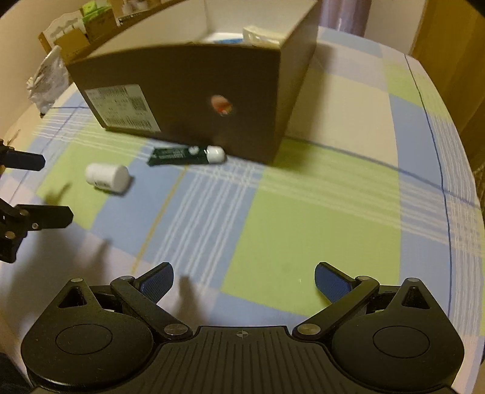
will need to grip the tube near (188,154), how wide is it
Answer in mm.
19 millimeters
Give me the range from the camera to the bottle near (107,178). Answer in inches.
7.4 inches
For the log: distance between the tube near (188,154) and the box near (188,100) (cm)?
5.6 centimeters
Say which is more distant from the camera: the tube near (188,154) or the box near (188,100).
the tube
